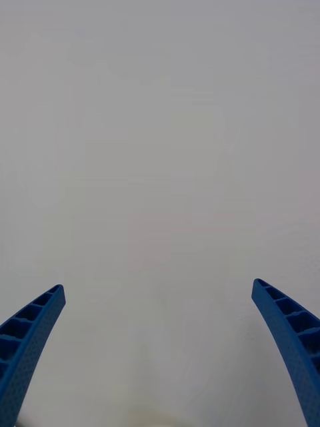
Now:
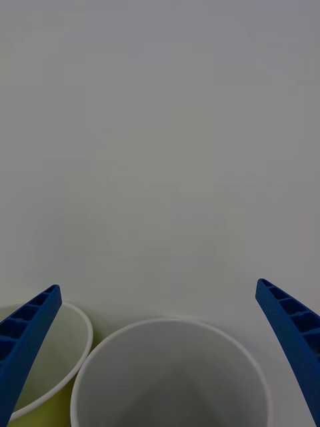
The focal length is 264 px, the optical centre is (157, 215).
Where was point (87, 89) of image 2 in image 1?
out of view
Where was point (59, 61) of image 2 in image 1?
out of view
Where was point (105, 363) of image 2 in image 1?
out of view
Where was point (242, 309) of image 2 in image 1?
out of view
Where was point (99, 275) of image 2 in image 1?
out of view
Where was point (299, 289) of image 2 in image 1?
out of view
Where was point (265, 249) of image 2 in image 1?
out of view
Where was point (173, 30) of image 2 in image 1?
out of view
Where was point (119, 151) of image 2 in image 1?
out of view
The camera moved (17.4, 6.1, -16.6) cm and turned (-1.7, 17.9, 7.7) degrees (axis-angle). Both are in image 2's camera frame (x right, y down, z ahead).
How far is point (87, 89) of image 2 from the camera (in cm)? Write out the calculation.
Same point in image 1: out of view, so can't triangulate
Depth: about 32.7 cm
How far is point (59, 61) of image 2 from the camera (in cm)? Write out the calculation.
Same point in image 1: out of view, so can't triangulate
Depth: about 32.6 cm
